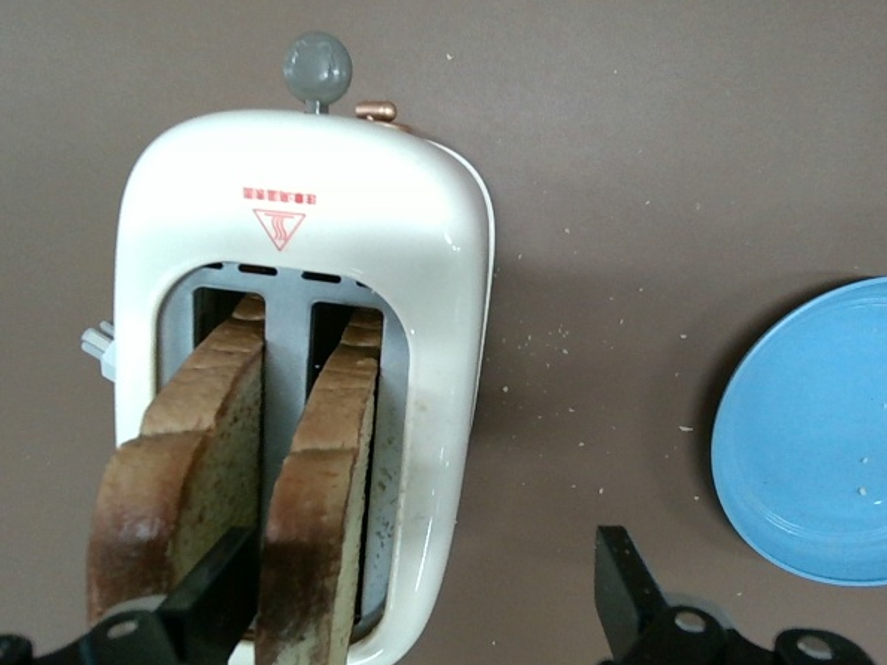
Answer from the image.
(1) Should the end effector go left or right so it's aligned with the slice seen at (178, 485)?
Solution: From what I can see, left.
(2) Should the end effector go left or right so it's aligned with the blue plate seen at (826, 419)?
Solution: From what I can see, right.
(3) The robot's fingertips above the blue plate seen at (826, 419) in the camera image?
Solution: No.
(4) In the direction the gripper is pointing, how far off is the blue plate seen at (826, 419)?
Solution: Still 193mm.
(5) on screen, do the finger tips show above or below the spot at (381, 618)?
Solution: In the photo, the finger tips are above the spot at (381, 618).
